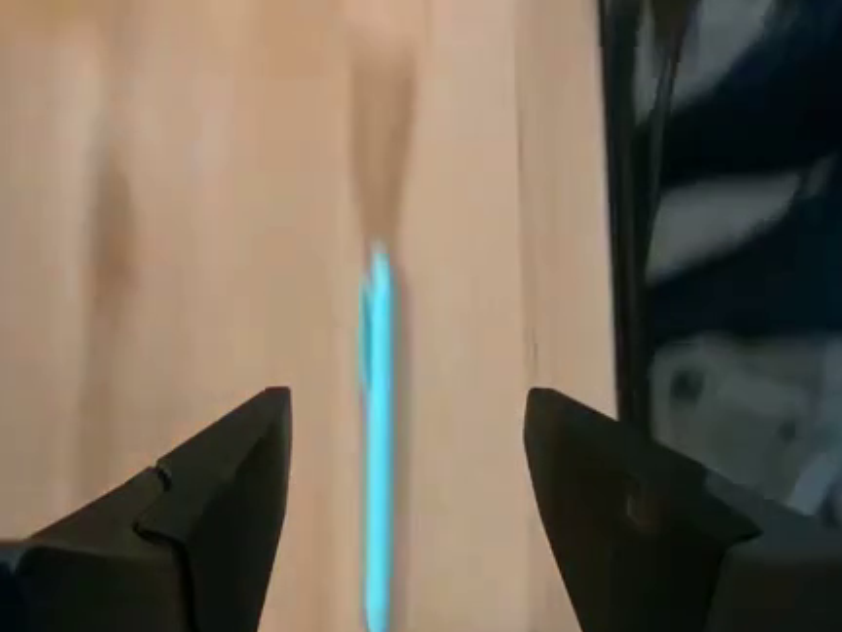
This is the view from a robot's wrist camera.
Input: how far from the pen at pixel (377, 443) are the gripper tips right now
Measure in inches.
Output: 5.4
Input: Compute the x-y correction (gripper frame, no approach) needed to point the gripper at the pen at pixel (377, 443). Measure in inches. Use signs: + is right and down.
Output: (-0.2, 3.0)
